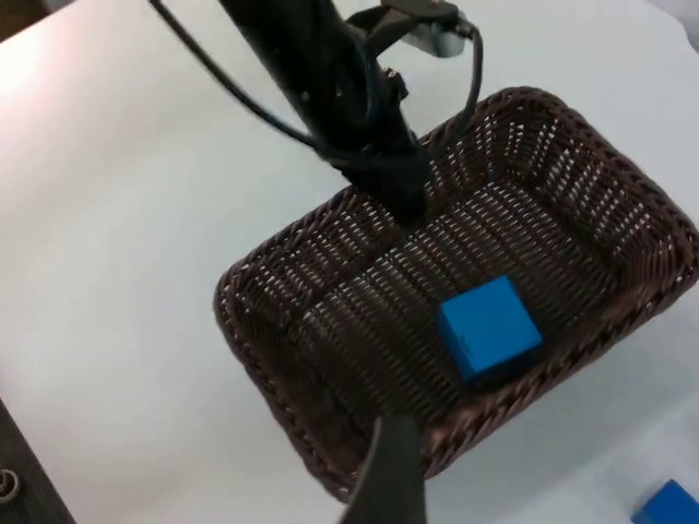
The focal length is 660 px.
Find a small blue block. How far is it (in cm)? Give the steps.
Position in the image: (486, 326)
Edges: (469, 292), (504, 362)
Size in pixels = √((504 − 469)² + (362 − 292)²) = 78 px
Real size ≈ 5.6 cm
Depth = focal length × real size / size in pixels = 660 × 5.6 / 78 = 47.4 cm
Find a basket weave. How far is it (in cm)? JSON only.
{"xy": [326, 311], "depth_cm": 54.0}
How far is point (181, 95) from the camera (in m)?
0.688
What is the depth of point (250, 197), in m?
0.612
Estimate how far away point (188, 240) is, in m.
0.594
